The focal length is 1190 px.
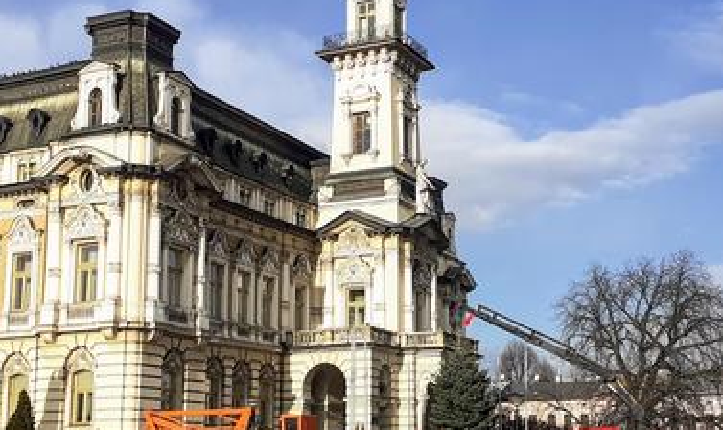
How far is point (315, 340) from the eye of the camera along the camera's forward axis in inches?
2380

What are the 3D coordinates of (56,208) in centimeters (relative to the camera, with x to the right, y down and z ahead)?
(-1316, -30, 5195)

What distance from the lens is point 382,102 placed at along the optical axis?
6511 centimetres

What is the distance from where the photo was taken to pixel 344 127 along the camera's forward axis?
66.0m

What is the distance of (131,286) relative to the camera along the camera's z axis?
49996 mm

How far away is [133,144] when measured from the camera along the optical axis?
51.0 meters

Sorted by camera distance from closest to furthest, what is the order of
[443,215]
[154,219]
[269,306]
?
[154,219]
[269,306]
[443,215]

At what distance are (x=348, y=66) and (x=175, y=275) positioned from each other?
1913cm

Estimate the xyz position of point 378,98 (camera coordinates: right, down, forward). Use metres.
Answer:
(0.95, -6.38, 65.24)

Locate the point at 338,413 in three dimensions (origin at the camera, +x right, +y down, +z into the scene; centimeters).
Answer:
(-120, 1042, 6286)

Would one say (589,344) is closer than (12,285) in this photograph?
No

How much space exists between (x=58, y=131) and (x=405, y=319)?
19998 millimetres

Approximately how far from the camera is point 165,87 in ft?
174

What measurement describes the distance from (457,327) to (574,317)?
23.5 feet

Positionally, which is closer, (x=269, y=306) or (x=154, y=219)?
(x=154, y=219)

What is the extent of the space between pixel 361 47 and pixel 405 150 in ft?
20.4

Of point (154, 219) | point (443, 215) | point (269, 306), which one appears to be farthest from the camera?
point (443, 215)

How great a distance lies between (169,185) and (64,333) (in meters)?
7.61

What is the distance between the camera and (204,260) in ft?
177

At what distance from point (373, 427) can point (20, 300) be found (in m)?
17.7

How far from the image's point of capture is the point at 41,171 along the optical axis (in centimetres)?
5222

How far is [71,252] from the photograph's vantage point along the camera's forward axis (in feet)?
169

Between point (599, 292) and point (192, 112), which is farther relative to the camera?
point (599, 292)
